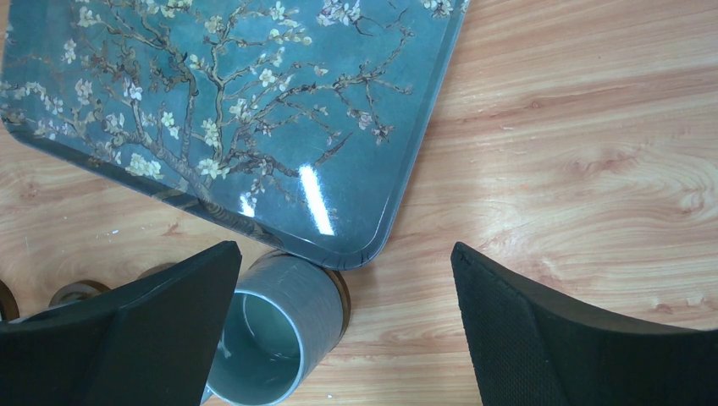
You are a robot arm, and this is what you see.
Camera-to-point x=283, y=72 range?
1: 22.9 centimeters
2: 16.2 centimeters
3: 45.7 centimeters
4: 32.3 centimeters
4

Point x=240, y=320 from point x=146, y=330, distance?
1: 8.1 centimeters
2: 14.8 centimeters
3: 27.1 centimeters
3

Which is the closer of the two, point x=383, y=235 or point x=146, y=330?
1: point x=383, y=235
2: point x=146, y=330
2

